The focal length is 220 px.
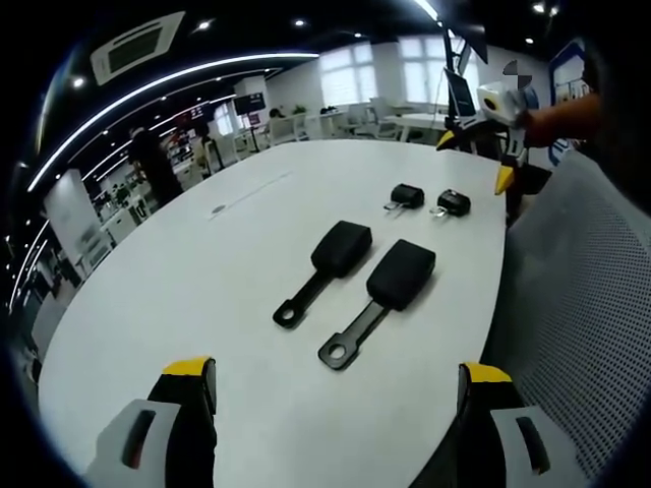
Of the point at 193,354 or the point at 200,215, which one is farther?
the point at 200,215

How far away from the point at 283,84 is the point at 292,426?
6.054 metres

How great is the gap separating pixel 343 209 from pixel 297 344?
0.252m

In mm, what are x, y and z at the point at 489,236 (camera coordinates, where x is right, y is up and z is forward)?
(239, 36, 273)

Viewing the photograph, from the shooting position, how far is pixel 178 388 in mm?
61

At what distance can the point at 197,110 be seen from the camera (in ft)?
12.005

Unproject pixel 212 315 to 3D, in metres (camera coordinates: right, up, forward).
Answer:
(-0.161, -0.073, 0.245)

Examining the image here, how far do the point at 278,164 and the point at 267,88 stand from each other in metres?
5.704

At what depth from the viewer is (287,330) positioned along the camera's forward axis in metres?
0.218

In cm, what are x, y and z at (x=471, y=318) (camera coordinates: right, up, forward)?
(14.3, -6.2, 18.9)

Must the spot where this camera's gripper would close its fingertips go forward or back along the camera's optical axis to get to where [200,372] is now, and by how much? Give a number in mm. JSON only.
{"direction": "back", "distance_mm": 38}

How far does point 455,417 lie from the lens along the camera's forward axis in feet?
0.409

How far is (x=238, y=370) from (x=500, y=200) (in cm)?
52.7

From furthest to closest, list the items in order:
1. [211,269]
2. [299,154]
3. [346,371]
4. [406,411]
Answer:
[299,154] → [211,269] → [346,371] → [406,411]

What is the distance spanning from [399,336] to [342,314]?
0.210 ft

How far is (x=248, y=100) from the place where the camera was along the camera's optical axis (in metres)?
2.094

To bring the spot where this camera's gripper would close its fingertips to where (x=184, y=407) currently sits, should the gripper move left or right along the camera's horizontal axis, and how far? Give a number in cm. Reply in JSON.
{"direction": "left", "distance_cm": 6.0}

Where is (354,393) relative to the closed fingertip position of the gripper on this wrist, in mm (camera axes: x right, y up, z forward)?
(13, -57, 45)

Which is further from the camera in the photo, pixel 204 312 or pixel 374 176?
pixel 374 176

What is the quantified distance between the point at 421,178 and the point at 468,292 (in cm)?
32.3

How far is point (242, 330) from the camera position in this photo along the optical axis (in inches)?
8.81

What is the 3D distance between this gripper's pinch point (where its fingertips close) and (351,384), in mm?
74

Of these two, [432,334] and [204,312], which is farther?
[204,312]

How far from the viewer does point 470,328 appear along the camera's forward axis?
18.2 centimetres

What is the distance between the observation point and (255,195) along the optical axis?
50.7 centimetres

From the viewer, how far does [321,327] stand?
21.5cm

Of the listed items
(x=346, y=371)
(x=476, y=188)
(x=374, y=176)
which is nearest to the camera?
(x=346, y=371)
